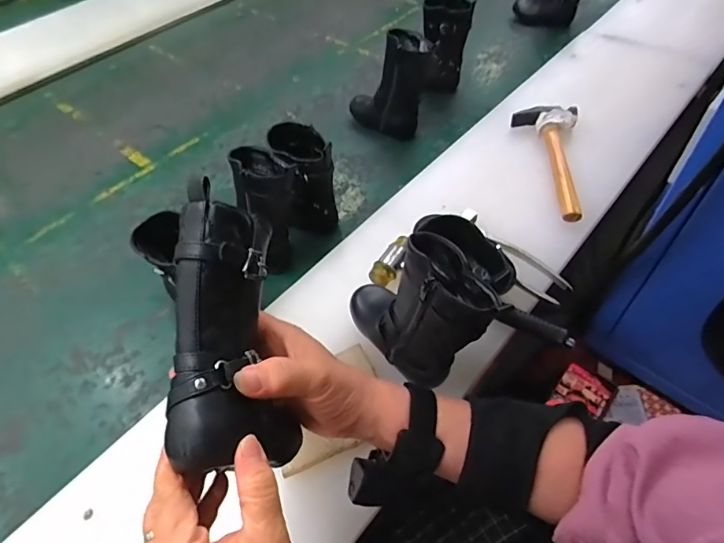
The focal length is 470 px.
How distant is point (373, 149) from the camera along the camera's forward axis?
82.7cm

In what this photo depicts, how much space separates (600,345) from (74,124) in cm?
104.0

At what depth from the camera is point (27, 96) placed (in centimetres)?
99.5

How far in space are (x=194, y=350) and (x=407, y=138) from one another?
2.146 feet

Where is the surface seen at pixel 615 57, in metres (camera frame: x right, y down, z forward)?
(0.438, -0.369, 0.803)

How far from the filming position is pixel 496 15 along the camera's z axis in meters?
1.147

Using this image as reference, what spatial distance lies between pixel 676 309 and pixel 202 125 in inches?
32.66

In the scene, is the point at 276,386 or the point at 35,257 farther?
the point at 35,257

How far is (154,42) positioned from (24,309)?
78.7 centimetres

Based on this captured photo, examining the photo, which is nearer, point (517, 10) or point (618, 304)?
point (618, 304)

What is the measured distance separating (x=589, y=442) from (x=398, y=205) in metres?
0.413

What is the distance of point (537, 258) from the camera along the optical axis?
573mm

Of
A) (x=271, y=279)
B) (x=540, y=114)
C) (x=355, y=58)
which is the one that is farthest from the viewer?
(x=355, y=58)

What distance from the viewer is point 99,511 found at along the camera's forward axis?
0.431 metres

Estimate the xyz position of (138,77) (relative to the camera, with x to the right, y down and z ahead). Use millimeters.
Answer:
(-506, -438, 1052)

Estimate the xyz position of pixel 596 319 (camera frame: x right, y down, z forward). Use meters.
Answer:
(0.335, 0.069, 0.663)

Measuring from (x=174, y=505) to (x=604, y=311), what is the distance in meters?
0.595

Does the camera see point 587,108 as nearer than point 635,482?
No

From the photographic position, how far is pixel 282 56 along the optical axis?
106.6 cm

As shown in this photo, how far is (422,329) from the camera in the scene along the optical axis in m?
0.405

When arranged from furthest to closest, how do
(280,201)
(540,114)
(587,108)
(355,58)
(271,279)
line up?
(355,58)
(587,108)
(540,114)
(271,279)
(280,201)

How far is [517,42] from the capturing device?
3.525 ft

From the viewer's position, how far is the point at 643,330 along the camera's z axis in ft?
2.025
